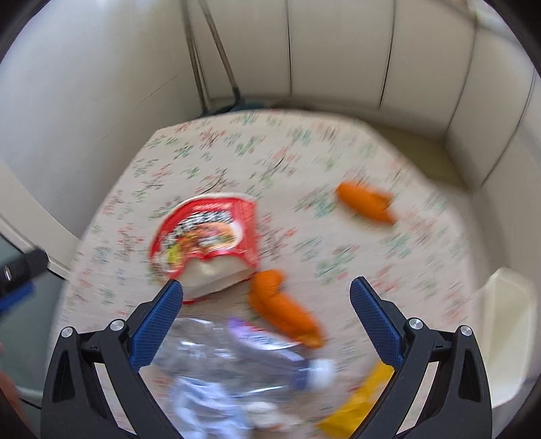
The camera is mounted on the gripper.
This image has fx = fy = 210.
* **3D distance between pixel (x=295, y=99) and pixel (x=335, y=343):** 92.7 centimetres
* **pixel (x=335, y=343) depth value:** 16.9 centimetres
* **z offset pixel (x=295, y=99) from pixel (x=196, y=146):** 47.4 centimetres
* **pixel (x=330, y=131) range from camera:** 32.2 centimetres
* **pixel (x=99, y=259) camera depth:** 23.5 centimetres
